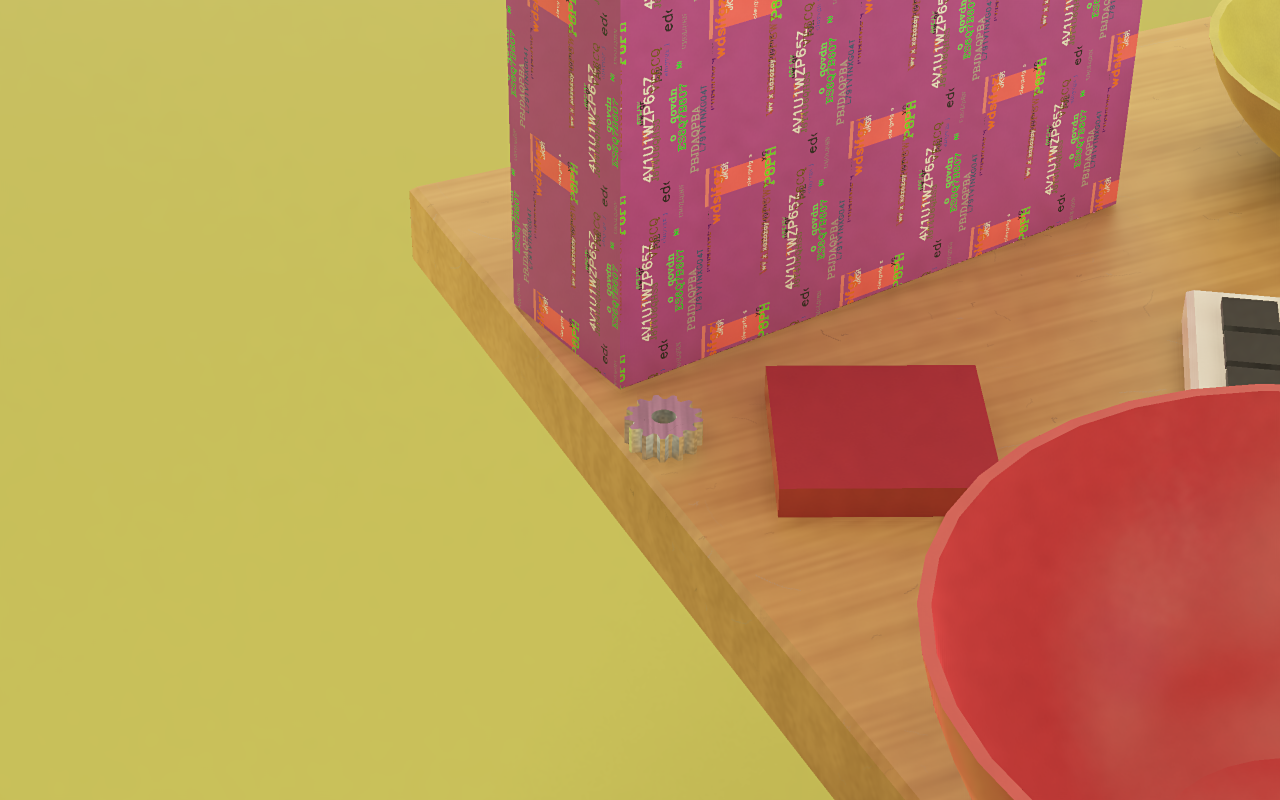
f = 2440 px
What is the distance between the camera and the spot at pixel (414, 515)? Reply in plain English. In camera coordinates, the spot at pixel (414, 515) has a depth of 73.6 in.
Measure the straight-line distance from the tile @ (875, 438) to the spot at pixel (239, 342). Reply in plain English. A string stretched from the tile @ (875, 438) to the spot at pixel (239, 342) would measure 57.7 in.
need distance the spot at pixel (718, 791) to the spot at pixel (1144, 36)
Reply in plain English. Going straight from the spot at pixel (718, 791) to the spot at pixel (1144, 36) covers 32.5 in.
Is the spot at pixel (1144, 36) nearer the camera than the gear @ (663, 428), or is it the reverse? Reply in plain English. Of the spot at pixel (1144, 36) and the gear @ (663, 428), the one in front from the camera's view is the gear @ (663, 428).
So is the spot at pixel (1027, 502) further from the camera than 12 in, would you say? Yes
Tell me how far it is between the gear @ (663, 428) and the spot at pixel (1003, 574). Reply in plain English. distance from the gear @ (663, 428) to the spot at pixel (1003, 574) is roughly 5.8 in
